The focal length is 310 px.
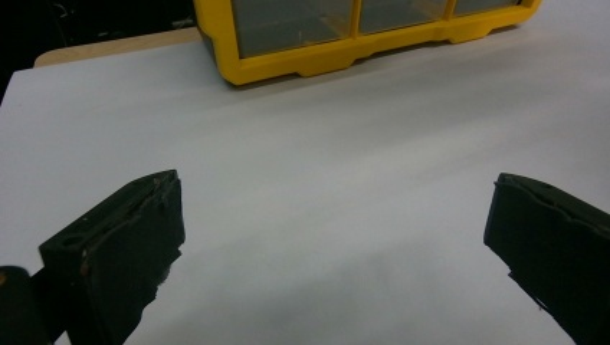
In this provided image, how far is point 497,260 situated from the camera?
0.17m

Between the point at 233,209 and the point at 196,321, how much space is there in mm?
67

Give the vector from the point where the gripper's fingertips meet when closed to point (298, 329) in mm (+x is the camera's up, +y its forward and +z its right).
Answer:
(-67, 34, -13)

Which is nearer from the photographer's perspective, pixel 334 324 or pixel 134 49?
pixel 334 324

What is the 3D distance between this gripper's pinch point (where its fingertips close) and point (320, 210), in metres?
0.08

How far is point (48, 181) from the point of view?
20.9 cm

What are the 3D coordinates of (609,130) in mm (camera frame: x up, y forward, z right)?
(35, 256, 251)

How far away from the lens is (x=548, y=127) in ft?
0.84

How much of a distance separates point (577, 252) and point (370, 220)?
133 mm

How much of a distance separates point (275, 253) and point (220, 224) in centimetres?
3.9

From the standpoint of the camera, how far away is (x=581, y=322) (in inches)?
2.37

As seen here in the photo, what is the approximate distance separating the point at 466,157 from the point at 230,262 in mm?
182

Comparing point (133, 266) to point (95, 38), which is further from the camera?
point (95, 38)

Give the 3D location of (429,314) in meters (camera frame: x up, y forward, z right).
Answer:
(-0.070, 0.153, 0.061)

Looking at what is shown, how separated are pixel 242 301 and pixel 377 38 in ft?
0.90

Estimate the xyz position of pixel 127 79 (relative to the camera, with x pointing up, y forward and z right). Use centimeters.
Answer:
(9.0, 29.9, -17.1)

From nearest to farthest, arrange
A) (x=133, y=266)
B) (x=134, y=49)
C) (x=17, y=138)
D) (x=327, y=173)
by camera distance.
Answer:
1. (x=133, y=266)
2. (x=327, y=173)
3. (x=17, y=138)
4. (x=134, y=49)

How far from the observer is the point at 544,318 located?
0.15 meters

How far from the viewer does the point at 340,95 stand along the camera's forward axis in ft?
0.93

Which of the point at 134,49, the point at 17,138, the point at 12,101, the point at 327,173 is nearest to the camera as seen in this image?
the point at 327,173

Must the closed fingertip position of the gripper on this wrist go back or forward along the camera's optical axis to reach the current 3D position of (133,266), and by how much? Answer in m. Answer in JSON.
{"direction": "back", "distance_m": 0.045}

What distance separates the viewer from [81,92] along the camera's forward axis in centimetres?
28.4

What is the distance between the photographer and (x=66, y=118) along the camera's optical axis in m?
0.26

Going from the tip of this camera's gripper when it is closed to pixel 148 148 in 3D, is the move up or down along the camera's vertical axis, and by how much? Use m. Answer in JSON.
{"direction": "up", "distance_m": 0.026}

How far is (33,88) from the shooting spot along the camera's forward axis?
288mm

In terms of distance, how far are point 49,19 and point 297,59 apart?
1.15 metres

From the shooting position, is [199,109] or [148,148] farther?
[199,109]
